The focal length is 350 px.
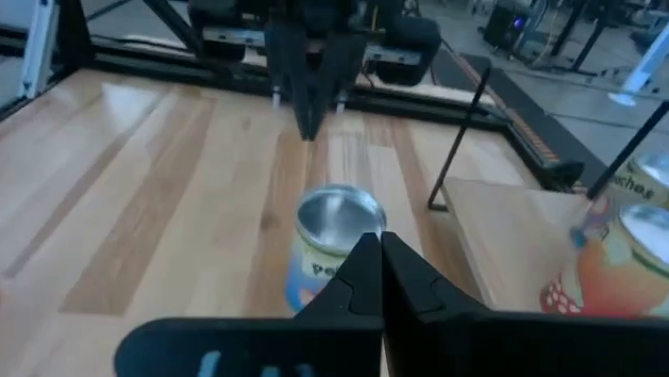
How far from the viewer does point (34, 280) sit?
285mm

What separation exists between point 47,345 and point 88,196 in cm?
16.5

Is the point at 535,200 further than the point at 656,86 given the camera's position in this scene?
No

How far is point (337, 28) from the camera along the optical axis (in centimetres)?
26.3

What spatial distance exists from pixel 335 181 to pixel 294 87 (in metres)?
0.206

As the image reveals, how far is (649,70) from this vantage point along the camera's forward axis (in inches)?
137.06

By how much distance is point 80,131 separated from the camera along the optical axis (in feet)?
1.473

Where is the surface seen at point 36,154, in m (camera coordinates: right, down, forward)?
(-0.346, -0.039, 0.402)

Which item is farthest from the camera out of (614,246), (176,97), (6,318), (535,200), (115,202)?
(176,97)

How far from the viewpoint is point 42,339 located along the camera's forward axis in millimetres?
252

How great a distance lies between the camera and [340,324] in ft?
0.113

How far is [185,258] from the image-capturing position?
326 millimetres

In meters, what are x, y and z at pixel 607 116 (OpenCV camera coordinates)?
(2.532, -0.665, 3.145)

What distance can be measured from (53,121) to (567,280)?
1.991 feet

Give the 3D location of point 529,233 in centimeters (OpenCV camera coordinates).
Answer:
(20.8, 4.8, 36.4)

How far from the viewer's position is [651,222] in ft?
0.778

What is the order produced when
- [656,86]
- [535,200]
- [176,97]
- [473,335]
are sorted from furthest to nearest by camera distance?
[656,86] → [176,97] → [535,200] → [473,335]

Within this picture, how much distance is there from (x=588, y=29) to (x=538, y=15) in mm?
556

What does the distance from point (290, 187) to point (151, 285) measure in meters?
0.188

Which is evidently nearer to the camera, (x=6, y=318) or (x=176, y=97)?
(x=6, y=318)

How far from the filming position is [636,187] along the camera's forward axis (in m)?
0.304

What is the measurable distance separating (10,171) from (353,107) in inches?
18.75

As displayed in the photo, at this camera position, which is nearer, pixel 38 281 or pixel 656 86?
pixel 38 281
